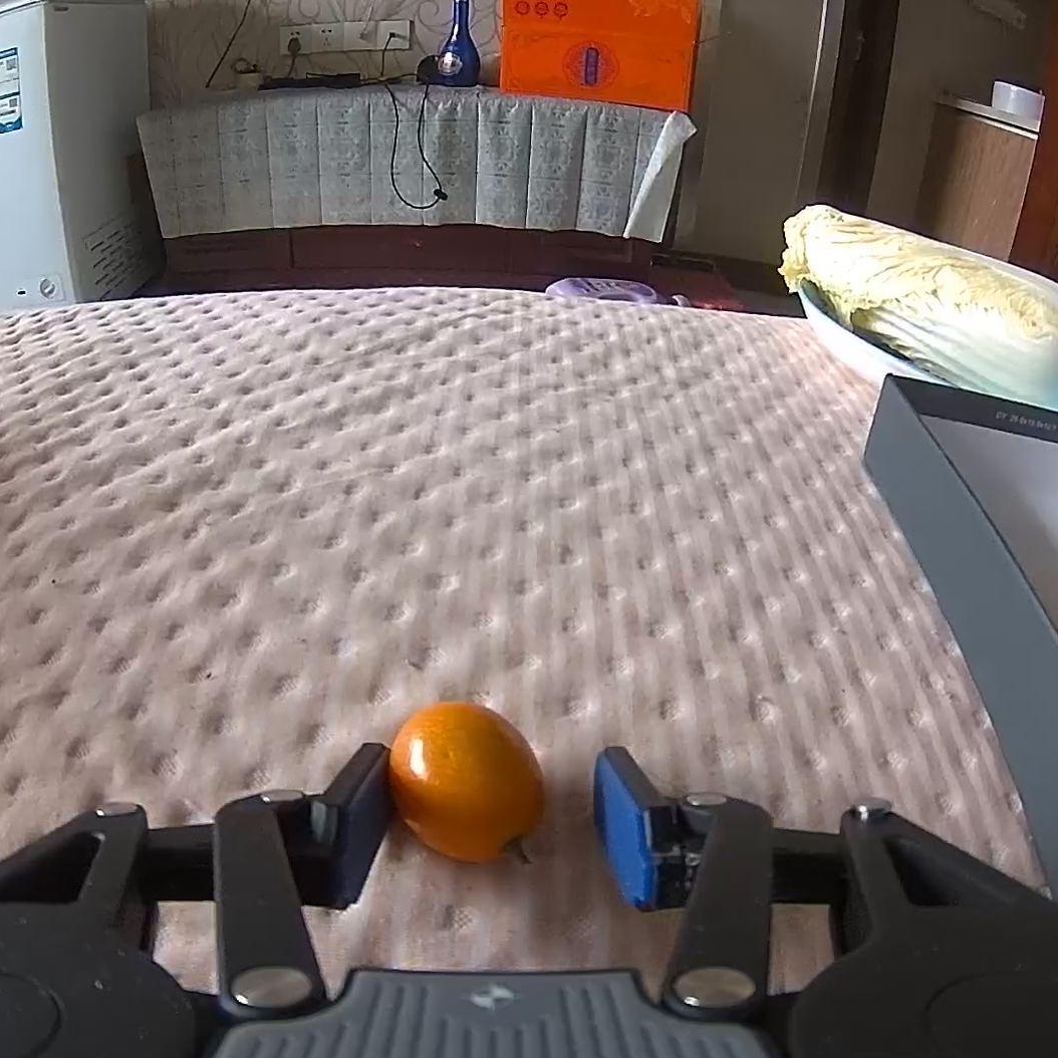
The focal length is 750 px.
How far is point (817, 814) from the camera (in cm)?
16.7
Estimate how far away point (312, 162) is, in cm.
143.0
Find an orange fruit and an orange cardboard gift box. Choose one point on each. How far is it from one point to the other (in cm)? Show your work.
Orange fruit: at (466, 777), depth ≈ 14.5 cm
Orange cardboard gift box: at (588, 29), depth ≈ 122.6 cm
Gap across the image ≈ 120.8 cm
Depth gap = 122.6 - 14.5 = 108.1 cm
Distance = √(gap across the image² + depth gap²) = √(120.8² + 108.1²) = 162.1 cm
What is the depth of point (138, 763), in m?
0.169
